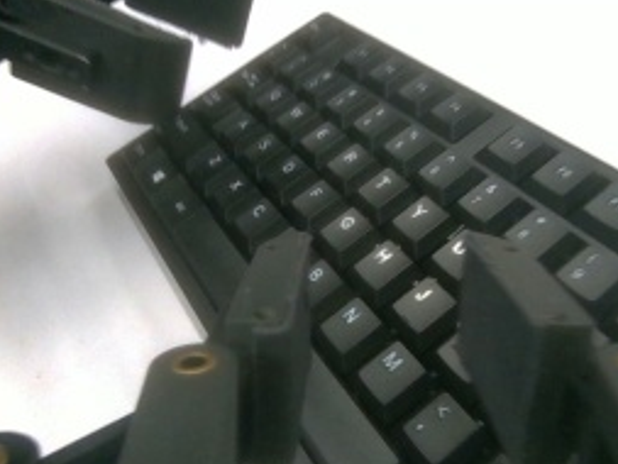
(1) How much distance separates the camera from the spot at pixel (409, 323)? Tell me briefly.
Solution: From the lens, the spot at pixel (409, 323) is about 14.3 cm away.
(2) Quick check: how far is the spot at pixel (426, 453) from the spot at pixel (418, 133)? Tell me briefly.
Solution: Going straight from the spot at pixel (426, 453) to the spot at pixel (418, 133) covers 10.8 cm.
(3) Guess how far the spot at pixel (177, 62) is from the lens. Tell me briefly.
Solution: The spot at pixel (177, 62) has a depth from the camera of 13.0 cm.
